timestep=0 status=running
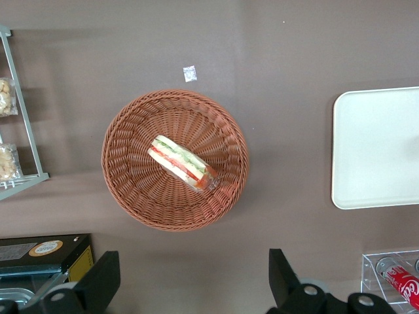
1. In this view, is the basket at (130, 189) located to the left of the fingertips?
Yes
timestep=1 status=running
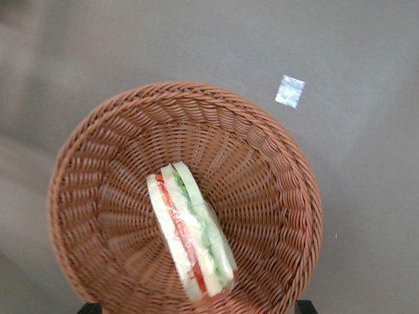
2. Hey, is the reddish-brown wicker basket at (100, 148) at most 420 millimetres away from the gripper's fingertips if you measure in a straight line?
Yes
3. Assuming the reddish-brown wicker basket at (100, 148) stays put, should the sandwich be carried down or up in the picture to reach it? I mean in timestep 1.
Up
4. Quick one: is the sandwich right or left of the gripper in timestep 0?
Left
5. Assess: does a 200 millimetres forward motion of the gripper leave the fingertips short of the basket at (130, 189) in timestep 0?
Yes
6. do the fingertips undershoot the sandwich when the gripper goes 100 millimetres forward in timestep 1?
Yes
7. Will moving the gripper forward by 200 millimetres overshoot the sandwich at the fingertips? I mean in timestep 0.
No
